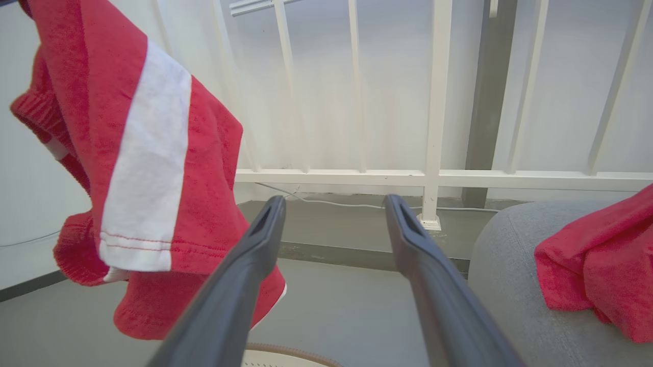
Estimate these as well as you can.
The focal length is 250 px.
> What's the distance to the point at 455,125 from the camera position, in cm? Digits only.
90.2
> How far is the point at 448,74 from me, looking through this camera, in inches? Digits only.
32.9
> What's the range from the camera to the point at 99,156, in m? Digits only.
0.139
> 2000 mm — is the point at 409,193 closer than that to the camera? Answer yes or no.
yes
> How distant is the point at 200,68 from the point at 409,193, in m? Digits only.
0.909
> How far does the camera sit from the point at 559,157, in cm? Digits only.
82.3
